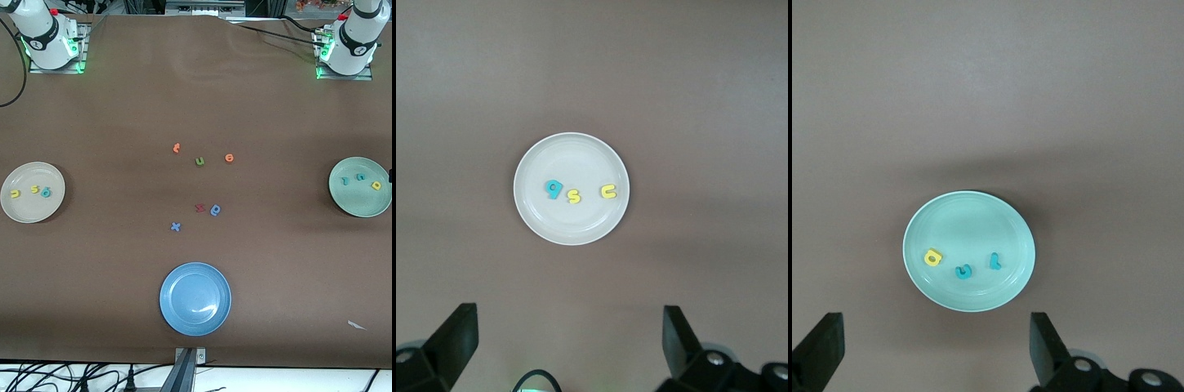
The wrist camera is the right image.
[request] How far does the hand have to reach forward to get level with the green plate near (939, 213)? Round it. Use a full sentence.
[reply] The green plate near (939, 213) lies ahead of the gripper tips, along the gripper axis, by 12 in.
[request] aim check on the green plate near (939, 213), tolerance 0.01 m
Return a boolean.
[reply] false
